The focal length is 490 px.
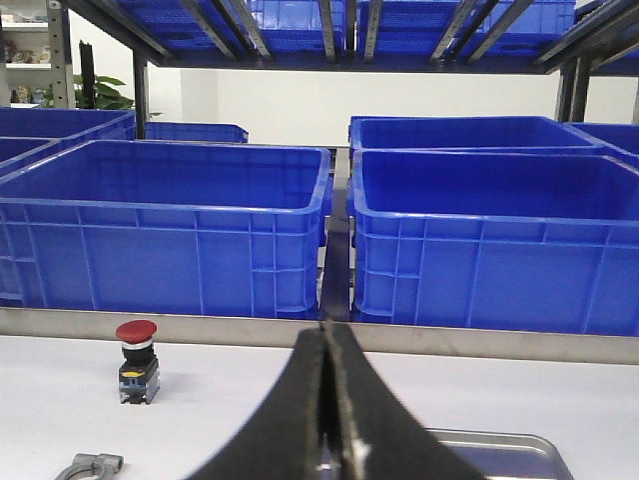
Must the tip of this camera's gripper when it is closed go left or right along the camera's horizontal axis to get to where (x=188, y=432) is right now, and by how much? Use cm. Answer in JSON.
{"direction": "left", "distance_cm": 12.0}

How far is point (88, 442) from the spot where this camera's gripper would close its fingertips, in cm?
41.0

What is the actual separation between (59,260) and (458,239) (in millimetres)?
479

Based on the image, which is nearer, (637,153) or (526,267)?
(526,267)

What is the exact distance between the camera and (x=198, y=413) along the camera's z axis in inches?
18.90

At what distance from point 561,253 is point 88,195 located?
28.68 inches

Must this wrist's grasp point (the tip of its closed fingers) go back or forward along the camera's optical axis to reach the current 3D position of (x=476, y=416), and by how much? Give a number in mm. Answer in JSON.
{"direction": "forward", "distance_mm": 367}

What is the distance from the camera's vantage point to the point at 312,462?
6.5 cm

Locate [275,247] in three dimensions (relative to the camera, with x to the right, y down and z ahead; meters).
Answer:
(-0.049, 0.022, 0.577)

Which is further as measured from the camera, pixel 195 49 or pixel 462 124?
pixel 195 49

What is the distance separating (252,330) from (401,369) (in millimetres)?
187

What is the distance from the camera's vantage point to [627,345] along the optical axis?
582 millimetres

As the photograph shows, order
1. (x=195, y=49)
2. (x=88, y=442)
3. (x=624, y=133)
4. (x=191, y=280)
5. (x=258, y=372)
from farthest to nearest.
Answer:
(x=195, y=49) → (x=624, y=133) → (x=191, y=280) → (x=258, y=372) → (x=88, y=442)

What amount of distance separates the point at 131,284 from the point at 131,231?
7.4 centimetres

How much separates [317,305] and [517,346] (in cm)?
24.6

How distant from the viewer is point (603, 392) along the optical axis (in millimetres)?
529

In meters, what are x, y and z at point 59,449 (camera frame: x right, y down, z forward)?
(-0.221, 0.190, 0.427)

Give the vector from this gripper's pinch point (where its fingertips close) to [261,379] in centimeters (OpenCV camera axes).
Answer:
(-6.4, 13.3, 42.3)

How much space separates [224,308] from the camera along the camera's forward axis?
0.619 metres

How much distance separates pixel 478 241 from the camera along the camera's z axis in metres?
0.554

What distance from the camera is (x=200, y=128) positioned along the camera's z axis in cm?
216.5

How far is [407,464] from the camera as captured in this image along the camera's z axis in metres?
0.063

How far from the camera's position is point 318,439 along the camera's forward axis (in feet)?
0.238

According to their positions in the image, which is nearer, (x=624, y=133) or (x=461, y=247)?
(x=461, y=247)

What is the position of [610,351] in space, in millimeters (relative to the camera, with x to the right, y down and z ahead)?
(347, 145, 585)

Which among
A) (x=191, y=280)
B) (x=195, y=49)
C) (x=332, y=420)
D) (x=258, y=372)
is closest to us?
(x=332, y=420)

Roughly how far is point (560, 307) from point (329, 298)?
27.7 centimetres
